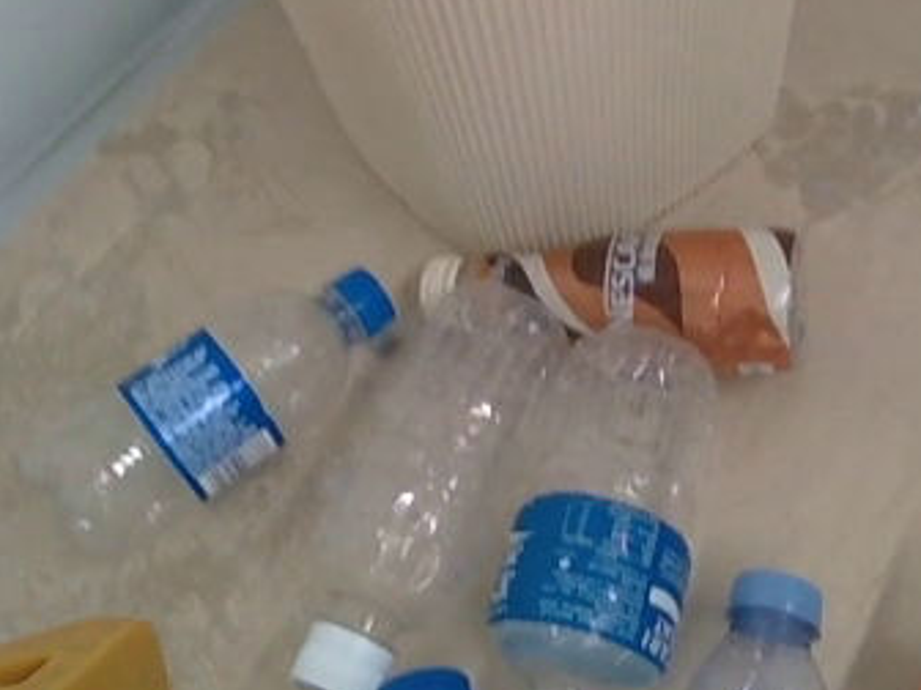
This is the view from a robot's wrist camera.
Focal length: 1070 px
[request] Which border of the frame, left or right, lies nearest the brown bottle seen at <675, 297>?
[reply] Right.
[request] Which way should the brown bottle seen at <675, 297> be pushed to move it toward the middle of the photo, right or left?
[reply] Left.
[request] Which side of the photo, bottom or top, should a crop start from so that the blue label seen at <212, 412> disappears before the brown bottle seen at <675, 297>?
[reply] Bottom.
